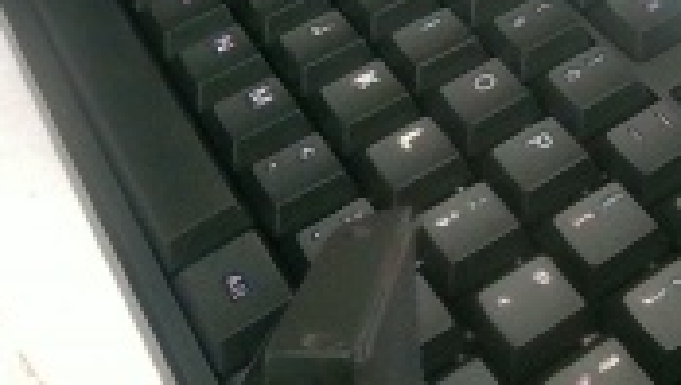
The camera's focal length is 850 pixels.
How far from the camera would you say point <40, 87> is? Roughly is fine.
=> 198 millimeters
Estimate the distance that separates point <293, 313> and point <492, 161>. Roughly is fine.
=> 82 millimeters
which one is more distant point <188, 91> or point <492, 161>
=> point <188, 91>
Please estimate how far point <40, 87> lies from point <566, 254>. Roughly is fine.
=> 122 millimeters
Which one's further back, point <293, 313> or point <566, 254>?
=> point <566, 254>
Quick check: how far is point <99, 316> from point <188, 91>? Roughly is fine.
=> 48 millimeters
